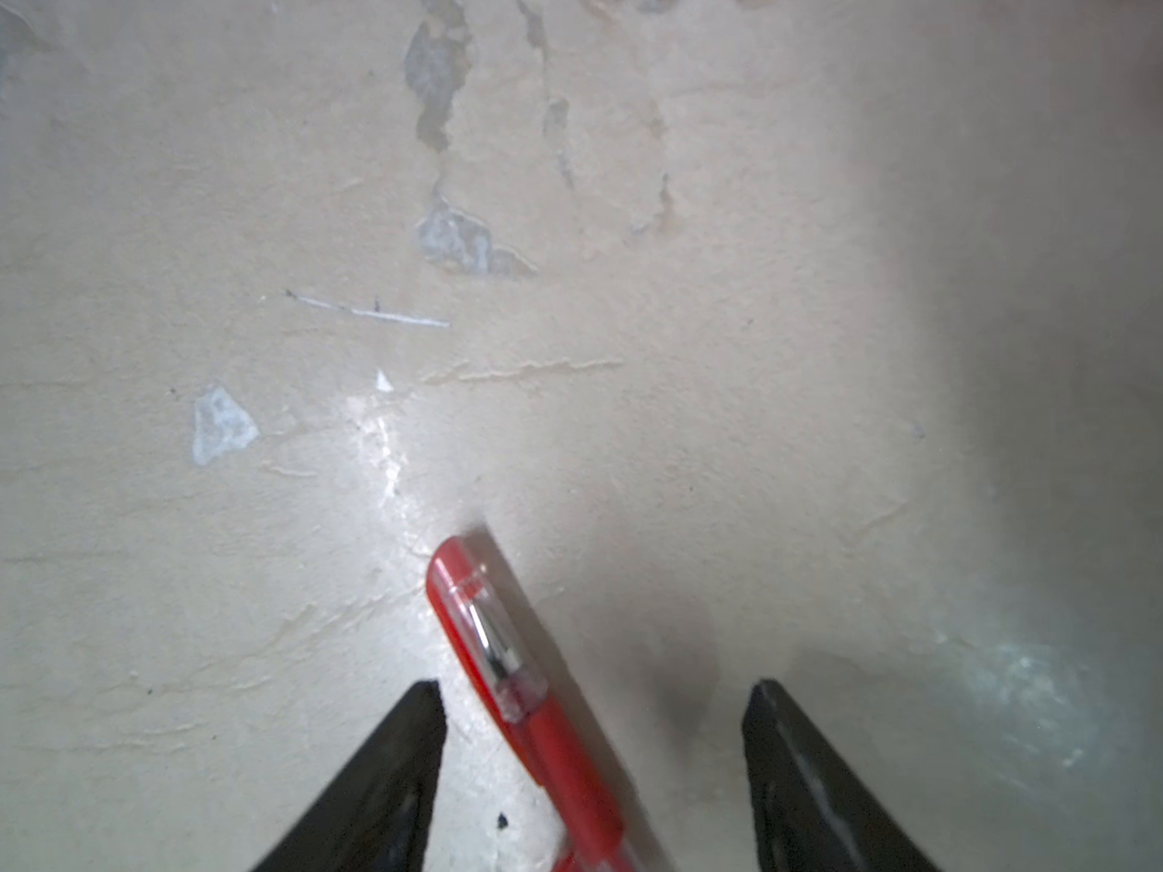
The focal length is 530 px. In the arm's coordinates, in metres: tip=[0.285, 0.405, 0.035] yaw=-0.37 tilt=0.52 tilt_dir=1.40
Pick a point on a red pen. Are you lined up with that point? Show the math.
Red pen: pixel (502, 673)
Where the gripper would land: (599, 674)
Gap right in the picture ≈ -0.019 m
Gap up in the picture ≈ 0.003 m
Picture right, in the arm's axes = (cos(yaw), sin(yaw)) = (cos(-0.37), sin(-0.37)) = (0.932, -0.362)
Picture up, in the arm's axes = (-sin(yaw), cos(yaw)) = (0.362, 0.932)
Move = gap right · picture right + gap up · picture up = -0.019 · (0.932, -0.362) + 0.003 · (0.362, 0.932) = (-0.017, 0.010) m
New position = tip + move = (0.285, 0.405) + (-0.017, 0.010) = (0.268, 0.415) m
Length of the move = √((-0.017)² + 0.010²) = 0.01972 m
Lined up (within 0.02 m)? 0.01972 < 0.02, so yes
